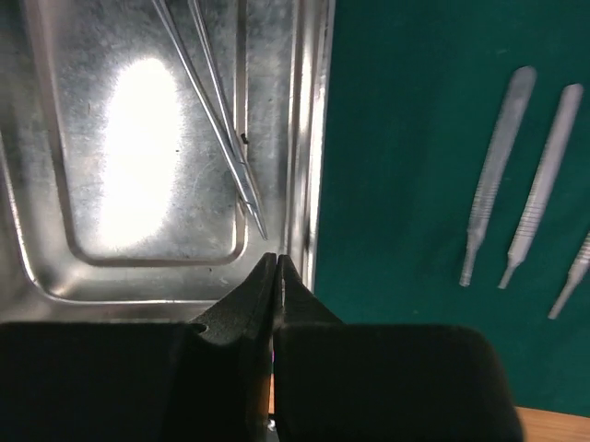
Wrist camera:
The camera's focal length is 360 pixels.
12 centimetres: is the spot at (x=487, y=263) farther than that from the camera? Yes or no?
yes
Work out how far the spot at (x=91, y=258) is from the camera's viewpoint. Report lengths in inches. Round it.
8
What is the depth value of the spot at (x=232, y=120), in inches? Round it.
7
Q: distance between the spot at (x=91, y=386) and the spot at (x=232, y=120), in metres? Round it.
0.16
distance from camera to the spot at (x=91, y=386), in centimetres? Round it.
3
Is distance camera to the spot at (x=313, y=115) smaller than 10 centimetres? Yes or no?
no
